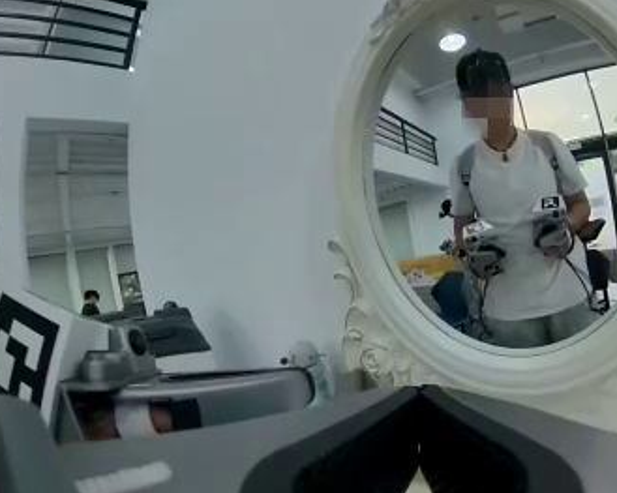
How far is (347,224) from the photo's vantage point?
497mm

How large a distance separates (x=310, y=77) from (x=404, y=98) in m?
0.21

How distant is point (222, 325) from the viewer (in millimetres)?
982

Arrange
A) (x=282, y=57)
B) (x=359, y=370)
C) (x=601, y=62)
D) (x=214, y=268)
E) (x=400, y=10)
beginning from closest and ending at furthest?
(x=601, y=62) → (x=400, y=10) → (x=359, y=370) → (x=282, y=57) → (x=214, y=268)

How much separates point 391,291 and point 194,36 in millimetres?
1186

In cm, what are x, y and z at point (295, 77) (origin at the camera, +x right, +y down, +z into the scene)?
(-4.7, -35.3, 57.9)

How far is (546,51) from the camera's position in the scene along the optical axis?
0.855 ft

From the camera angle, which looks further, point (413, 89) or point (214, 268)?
point (214, 268)

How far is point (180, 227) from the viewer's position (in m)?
1.15

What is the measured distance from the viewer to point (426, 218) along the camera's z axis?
0.45 m

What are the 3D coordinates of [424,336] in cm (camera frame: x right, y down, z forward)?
(17.6, 14.6, 41.2)

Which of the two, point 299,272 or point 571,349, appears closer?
point 571,349

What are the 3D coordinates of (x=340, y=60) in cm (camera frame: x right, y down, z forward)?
(3.7, -34.4, 48.5)

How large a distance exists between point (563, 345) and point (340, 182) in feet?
1.47

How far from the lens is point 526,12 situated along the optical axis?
0.26 m

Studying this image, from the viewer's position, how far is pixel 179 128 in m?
1.09

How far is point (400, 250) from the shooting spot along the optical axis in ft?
1.58

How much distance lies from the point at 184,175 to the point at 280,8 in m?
0.65

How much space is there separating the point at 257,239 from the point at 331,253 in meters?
0.25

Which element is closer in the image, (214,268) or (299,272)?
(299,272)

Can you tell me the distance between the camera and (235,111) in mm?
765

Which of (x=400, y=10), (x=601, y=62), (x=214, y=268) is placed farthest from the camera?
(x=214, y=268)

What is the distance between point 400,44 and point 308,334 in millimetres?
603
